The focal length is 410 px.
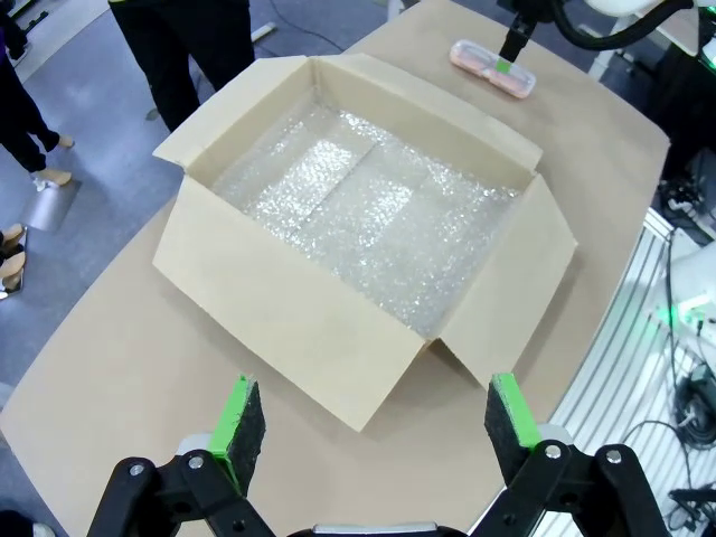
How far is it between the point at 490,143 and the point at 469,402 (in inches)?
12.74

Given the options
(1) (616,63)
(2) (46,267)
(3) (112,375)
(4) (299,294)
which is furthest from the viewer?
(1) (616,63)

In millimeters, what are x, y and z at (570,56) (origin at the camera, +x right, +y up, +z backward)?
(1294, 1333, -1984)

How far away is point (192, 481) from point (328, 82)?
580 mm

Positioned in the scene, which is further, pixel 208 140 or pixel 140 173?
pixel 140 173

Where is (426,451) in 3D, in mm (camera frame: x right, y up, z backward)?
(81, -207, -442)

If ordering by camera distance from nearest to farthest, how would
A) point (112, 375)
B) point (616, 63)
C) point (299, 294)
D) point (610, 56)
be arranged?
point (299, 294), point (112, 375), point (610, 56), point (616, 63)

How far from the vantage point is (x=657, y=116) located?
1430mm

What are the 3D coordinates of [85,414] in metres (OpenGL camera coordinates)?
(-0.374, -0.192, -0.446)

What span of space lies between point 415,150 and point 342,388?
347 millimetres

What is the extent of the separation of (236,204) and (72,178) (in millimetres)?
1763

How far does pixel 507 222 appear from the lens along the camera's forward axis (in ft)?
1.458

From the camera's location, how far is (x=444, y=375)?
474 mm

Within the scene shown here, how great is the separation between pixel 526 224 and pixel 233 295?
347 millimetres

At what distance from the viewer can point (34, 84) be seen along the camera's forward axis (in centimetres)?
196.7

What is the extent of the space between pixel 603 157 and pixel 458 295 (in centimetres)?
41.6

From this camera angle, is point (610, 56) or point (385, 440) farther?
point (610, 56)

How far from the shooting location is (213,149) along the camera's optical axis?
0.488 metres

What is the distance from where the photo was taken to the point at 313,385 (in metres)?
0.433

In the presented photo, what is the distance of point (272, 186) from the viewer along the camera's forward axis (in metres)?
0.550

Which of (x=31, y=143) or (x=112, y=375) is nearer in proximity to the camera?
(x=112, y=375)

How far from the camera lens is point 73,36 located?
7.077 feet

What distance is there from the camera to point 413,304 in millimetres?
489
